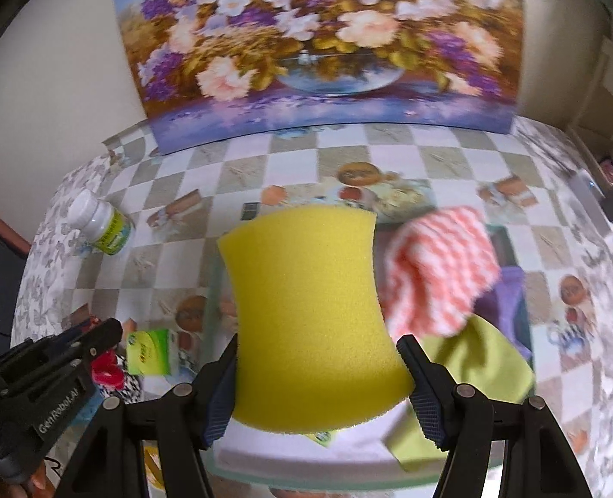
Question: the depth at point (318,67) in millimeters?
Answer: 292 mm

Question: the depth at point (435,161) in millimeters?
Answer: 297 mm

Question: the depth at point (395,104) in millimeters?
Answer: 320 mm

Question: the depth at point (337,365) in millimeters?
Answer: 85 mm

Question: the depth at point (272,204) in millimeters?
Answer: 303 mm

